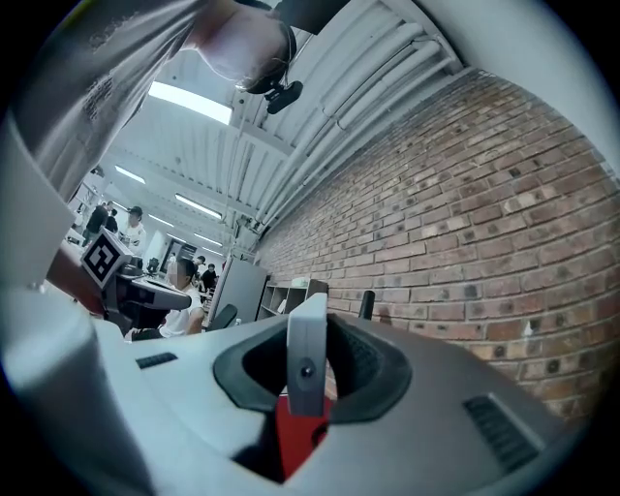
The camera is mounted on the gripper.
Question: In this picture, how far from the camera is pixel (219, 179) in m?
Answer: 2.56

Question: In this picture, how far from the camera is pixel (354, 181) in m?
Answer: 1.09

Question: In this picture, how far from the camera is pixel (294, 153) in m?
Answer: 1.39

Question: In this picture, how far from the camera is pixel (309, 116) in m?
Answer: 1.32

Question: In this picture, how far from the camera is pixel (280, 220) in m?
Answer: 2.88

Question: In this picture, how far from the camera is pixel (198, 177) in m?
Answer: 2.54

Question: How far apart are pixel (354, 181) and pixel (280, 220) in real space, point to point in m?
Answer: 2.05

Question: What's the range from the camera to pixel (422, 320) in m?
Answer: 0.39

